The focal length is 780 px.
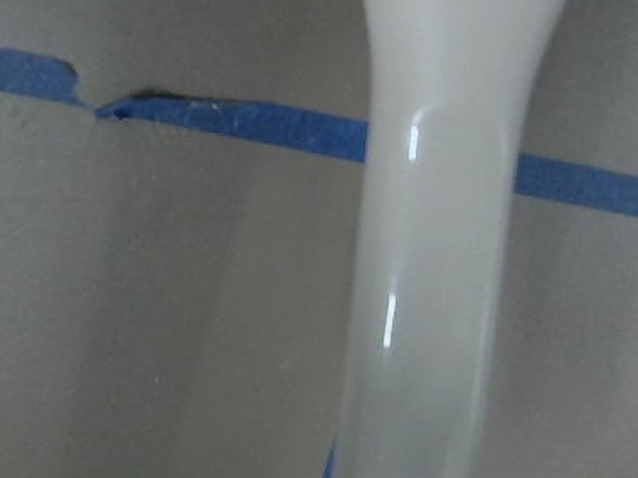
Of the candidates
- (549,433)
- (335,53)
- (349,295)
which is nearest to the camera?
(335,53)

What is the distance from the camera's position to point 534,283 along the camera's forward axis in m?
0.196

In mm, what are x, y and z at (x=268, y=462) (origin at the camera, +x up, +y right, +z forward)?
(-63, -14, 221)

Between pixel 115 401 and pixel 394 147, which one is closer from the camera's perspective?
pixel 394 147

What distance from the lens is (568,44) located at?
170mm

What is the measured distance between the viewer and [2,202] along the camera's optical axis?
0.184m

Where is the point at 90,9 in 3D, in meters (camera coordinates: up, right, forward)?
(0.049, -0.049, 0.164)

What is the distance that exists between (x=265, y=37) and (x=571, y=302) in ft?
0.330

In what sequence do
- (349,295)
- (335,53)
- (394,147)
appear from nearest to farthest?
(394,147) < (335,53) < (349,295)

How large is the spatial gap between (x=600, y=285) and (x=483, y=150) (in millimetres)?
91

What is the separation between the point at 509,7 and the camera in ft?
0.377

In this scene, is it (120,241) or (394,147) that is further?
(120,241)

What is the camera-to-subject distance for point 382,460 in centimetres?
12.7

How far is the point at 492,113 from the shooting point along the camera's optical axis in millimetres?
121

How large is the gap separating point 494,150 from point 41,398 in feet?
0.478

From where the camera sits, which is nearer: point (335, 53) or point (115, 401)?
point (335, 53)

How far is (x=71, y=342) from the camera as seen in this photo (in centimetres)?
20.1

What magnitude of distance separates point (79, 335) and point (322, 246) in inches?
2.66

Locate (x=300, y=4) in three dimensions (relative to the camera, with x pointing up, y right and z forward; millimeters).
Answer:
(50, -4, 165)

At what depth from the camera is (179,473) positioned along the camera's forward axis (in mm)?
222

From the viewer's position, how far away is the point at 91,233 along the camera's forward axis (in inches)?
7.39

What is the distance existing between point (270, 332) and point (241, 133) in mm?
54
